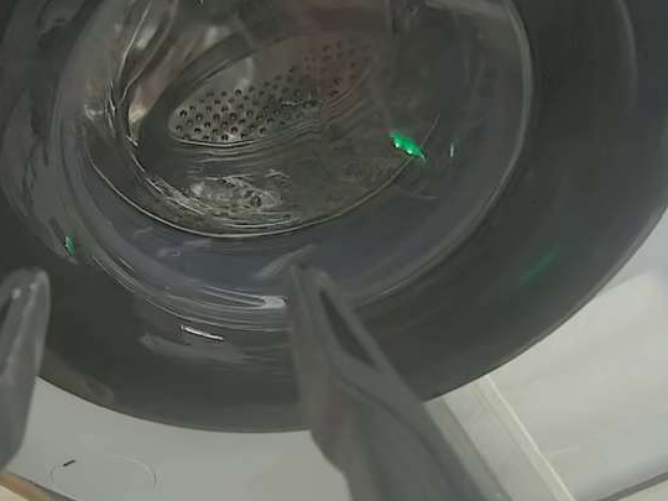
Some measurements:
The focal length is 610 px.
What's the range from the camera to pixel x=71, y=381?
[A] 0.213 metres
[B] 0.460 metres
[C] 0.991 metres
B
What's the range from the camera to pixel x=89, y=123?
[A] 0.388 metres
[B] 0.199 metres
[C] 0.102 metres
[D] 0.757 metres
A
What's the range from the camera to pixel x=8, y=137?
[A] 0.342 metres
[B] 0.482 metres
A
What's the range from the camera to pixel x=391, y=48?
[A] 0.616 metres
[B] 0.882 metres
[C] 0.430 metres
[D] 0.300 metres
C
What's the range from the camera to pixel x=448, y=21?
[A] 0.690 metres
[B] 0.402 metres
B
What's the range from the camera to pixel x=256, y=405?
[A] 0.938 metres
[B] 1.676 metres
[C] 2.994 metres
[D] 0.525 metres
D
